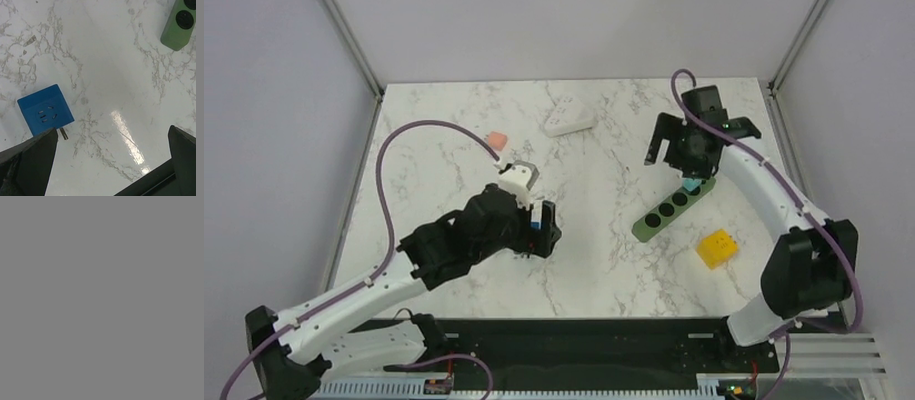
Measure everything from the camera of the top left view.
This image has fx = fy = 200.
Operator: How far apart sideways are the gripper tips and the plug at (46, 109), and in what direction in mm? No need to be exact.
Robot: left: 90 millimetres
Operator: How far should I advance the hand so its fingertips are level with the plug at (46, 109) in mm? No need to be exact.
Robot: 88 millimetres
